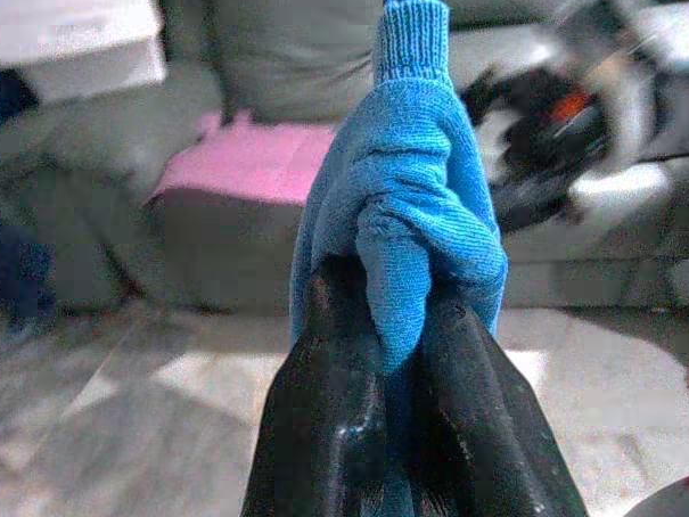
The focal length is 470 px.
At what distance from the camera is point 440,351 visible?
0.066 m

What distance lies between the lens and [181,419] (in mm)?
1025

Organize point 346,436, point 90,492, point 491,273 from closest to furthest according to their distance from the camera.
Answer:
1. point 346,436
2. point 491,273
3. point 90,492

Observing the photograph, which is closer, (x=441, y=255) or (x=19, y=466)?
(x=441, y=255)

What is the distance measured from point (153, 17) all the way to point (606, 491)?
4.552 feet

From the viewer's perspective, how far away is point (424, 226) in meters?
0.073

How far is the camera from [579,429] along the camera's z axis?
0.960 m

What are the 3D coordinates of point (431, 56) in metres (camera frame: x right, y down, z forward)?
(0.016, -0.037, 0.084)

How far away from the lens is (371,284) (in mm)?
75

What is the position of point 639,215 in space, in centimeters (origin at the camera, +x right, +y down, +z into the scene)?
(58.7, -8.5, 90.6)

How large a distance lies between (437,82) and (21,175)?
1164 mm

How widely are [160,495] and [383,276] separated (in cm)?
102.8

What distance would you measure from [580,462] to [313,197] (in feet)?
3.381

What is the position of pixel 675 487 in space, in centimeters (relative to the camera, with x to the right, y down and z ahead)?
(26.9, 18.7, 37.0)

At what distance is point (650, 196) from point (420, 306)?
1009mm

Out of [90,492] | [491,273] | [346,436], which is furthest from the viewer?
[90,492]

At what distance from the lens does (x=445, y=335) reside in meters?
0.068

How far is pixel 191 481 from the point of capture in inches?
36.55

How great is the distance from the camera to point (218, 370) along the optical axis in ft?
3.668

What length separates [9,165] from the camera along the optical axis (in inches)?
38.38

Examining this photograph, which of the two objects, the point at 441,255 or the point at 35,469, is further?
the point at 35,469

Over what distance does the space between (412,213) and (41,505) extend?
1138mm

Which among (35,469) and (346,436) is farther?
(35,469)
